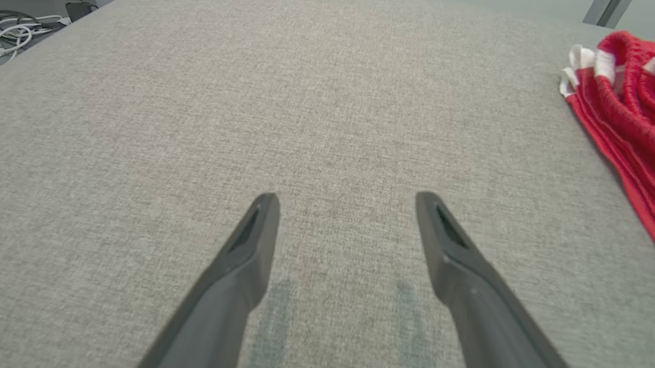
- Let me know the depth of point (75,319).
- 0.128 metres
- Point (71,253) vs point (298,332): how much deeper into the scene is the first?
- 0.021 metres
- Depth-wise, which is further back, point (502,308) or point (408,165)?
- Point (408,165)
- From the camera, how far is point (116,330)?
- 0.126 metres
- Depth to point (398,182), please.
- 0.164 metres
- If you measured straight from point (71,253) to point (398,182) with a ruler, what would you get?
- 0.142 metres
